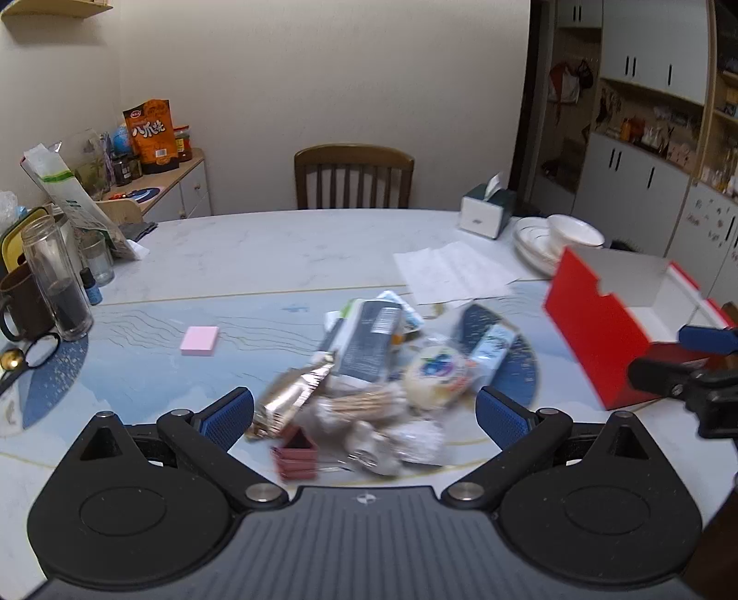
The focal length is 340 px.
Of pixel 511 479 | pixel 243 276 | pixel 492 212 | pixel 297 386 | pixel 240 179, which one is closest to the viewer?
pixel 511 479

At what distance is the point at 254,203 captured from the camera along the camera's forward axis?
1.330 metres

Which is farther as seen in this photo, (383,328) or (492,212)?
(492,212)

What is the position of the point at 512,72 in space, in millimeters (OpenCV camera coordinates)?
(616, -985, 1103)

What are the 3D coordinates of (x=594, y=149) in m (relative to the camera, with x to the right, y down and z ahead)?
(1.764, -1.215, 2.025)

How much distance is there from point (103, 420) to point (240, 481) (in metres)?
0.052

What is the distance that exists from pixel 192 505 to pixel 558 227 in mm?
681

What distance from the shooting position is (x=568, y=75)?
84.85 inches

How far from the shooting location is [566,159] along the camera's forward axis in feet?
7.930

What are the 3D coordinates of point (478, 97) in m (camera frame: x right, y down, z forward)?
(0.460, -0.858, 1.172)

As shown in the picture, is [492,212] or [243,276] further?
[492,212]

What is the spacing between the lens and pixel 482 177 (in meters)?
1.398

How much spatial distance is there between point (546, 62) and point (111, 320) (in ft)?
11.526

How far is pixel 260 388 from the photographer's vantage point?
352 millimetres

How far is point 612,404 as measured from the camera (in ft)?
1.061

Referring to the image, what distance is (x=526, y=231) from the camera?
0.617m

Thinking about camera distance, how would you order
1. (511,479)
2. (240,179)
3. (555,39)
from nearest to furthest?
(511,479) → (240,179) → (555,39)

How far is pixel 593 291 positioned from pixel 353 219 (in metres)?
0.494

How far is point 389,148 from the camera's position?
1.215 meters

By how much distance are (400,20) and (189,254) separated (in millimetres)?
1130

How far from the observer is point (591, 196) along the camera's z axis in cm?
217.2

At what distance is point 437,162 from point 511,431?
141.5 cm

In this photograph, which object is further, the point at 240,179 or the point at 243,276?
the point at 240,179
